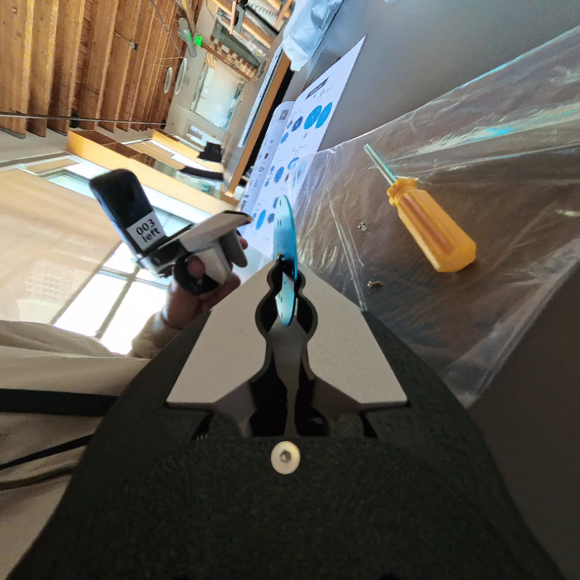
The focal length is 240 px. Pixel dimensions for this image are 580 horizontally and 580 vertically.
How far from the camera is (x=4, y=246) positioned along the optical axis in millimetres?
1931

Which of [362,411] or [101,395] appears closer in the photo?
[362,411]

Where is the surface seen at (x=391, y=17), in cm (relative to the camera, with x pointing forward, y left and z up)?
(24.7, -10.3, 27.6)

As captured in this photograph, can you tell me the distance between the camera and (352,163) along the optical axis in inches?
8.83

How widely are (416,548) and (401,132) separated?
21.9 cm

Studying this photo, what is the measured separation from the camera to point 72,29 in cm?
361.4

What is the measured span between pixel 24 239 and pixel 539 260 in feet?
10.27

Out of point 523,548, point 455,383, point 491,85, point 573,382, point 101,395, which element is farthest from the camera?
point 101,395

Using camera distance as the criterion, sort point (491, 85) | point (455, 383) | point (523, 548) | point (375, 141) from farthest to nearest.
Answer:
point (375, 141) → point (491, 85) → point (455, 383) → point (523, 548)

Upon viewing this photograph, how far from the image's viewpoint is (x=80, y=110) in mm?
4705

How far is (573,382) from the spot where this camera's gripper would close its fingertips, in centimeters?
12.5

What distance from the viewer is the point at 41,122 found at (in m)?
3.66

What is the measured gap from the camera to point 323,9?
41.9 cm

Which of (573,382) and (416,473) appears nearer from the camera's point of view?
(416,473)

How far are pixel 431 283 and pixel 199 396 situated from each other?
116 millimetres

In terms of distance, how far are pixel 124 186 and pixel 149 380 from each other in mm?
264

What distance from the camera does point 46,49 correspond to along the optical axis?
10.666ft

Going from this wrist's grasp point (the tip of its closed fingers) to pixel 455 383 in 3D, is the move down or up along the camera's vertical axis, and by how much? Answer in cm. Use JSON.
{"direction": "down", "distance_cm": 5.3}

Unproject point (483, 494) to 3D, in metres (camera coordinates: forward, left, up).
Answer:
(0.048, -0.038, -0.040)

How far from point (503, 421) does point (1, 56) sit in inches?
209.32

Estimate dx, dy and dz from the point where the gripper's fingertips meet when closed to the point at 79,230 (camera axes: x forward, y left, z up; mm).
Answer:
(2386, 2197, 604)

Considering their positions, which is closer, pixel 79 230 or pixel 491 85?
pixel 491 85

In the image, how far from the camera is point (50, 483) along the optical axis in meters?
0.18

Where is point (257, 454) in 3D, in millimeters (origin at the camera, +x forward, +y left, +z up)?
(50, 7, -34)

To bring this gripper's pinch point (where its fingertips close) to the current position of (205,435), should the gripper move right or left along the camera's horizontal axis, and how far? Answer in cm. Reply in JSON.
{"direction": "left", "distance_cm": 2.0}

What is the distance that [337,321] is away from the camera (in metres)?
0.09

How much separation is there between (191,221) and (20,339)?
4.85 meters
